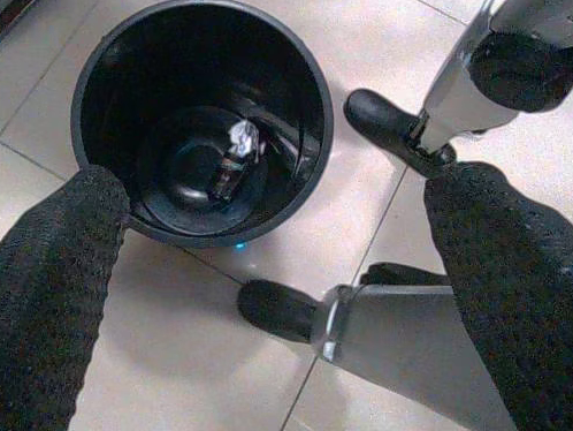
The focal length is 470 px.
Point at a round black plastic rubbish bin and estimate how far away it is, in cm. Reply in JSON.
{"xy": [189, 119], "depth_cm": 71.5}
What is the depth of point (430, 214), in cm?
10.9
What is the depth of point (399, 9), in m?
0.813
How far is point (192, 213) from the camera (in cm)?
68.3
